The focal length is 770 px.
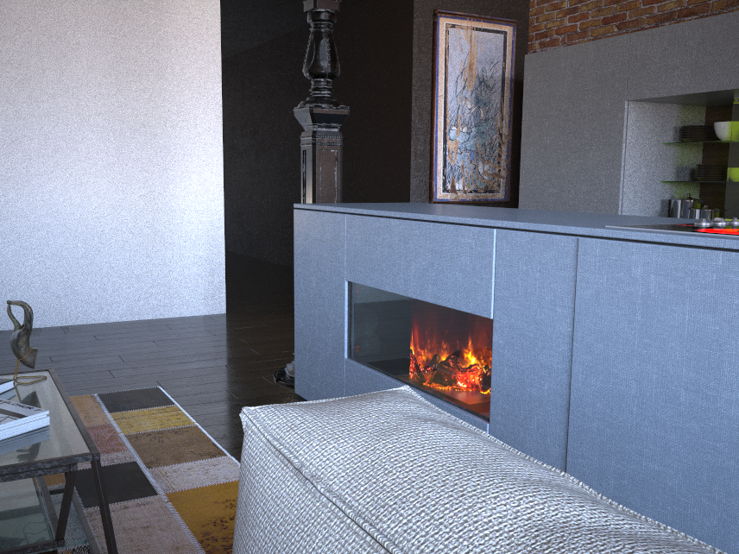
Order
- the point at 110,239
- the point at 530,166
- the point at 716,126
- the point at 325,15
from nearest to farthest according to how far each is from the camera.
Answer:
1. the point at 325,15
2. the point at 716,126
3. the point at 110,239
4. the point at 530,166

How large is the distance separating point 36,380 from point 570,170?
385cm

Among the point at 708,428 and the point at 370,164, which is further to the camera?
the point at 370,164

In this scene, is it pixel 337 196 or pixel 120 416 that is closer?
pixel 120 416

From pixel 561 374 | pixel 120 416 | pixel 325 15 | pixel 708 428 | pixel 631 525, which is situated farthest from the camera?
pixel 325 15

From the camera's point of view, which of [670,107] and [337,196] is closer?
[337,196]

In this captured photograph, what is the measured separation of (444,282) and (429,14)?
4.14 m

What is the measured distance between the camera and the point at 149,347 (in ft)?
14.0

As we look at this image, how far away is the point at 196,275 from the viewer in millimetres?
5246

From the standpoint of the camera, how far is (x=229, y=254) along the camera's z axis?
9548mm

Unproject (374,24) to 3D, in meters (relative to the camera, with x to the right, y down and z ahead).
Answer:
(0.04, -2.07, 6.35)

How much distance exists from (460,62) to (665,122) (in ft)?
5.97

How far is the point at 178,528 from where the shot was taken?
204 cm

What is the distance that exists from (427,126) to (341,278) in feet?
11.1

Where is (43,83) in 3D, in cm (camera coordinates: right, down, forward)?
(-198, -117, 465)

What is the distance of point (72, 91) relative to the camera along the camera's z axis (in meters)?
4.74

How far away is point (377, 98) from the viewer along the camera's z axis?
20.9 feet

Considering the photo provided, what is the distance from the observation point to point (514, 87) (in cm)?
636

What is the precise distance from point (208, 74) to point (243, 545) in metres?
4.68

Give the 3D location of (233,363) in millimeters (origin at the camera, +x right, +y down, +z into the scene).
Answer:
(-700, 447, 3921)

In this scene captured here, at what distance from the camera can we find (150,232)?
5.07 metres

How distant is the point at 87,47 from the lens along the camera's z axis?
15.6 feet

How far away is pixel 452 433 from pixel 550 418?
1106 millimetres
